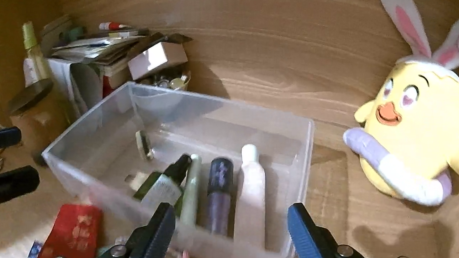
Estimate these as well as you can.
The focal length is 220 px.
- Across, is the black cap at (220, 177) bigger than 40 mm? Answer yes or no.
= no
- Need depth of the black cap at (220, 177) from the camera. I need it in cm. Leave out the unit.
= 22.4
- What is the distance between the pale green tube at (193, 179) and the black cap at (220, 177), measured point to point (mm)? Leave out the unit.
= 30
